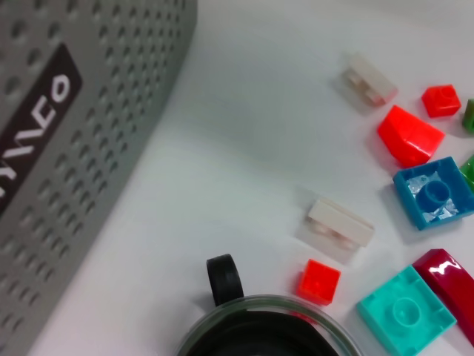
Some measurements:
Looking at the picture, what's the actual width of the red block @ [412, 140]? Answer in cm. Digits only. 3.0
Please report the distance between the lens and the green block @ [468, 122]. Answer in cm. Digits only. 25.7
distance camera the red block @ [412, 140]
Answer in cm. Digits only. 23.9
